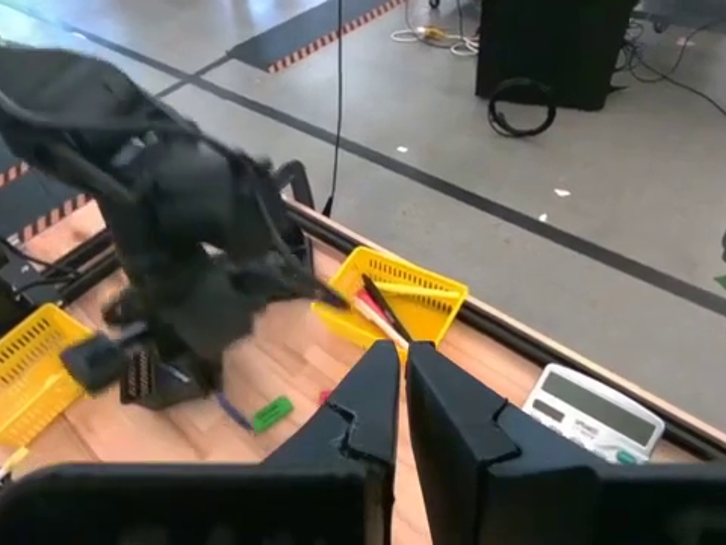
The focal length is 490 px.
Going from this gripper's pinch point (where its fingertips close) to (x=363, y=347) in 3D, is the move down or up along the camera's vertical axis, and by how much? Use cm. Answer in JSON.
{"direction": "down", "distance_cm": 7.1}

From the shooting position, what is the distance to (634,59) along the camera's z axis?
252.3cm

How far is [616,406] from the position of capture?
0.476m

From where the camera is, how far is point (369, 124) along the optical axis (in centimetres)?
238.8

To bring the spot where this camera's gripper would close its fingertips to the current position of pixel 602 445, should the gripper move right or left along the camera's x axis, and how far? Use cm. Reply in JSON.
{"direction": "right", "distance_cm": 22.0}

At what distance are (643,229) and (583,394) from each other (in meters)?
1.520

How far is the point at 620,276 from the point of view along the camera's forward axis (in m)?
1.632

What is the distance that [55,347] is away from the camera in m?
0.626

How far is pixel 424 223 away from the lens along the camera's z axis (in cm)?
189.1

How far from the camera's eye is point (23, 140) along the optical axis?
29.0 centimetres

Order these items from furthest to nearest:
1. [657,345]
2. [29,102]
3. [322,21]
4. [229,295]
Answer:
[322,21] → [657,345] → [229,295] → [29,102]

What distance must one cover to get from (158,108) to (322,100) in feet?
7.836

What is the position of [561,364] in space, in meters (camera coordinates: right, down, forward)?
(0.220, 0.101, 0.543)

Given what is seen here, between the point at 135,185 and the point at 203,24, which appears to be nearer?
the point at 135,185

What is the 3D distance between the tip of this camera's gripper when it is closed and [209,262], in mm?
273

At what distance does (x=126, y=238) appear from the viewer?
334 mm

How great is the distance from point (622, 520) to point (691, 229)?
2.061 m

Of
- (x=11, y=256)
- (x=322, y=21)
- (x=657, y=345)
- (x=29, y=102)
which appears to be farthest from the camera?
(x=322, y=21)

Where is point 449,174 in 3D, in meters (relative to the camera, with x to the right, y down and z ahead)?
(0.365, -0.410, 2.067)

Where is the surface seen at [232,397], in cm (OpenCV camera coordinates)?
(-15.3, 14.5, 56.8)

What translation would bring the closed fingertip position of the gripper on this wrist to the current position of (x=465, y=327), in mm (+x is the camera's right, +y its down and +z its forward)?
(115, 48, 493)

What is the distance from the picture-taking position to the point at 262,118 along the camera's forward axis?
8.289 feet

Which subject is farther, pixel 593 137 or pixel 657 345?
pixel 593 137

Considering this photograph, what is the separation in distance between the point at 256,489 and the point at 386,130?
95.00 inches

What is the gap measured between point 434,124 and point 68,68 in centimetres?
217.1

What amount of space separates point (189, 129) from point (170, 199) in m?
0.055

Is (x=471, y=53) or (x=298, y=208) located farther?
(x=471, y=53)
